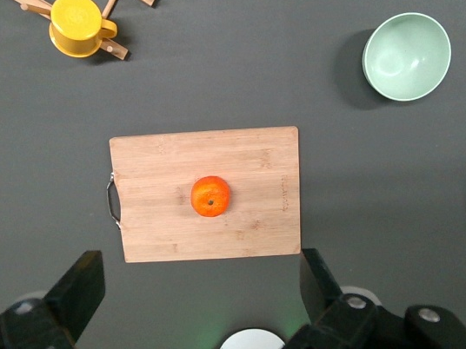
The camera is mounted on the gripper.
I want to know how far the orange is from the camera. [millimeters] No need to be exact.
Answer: Roughly 552 mm.
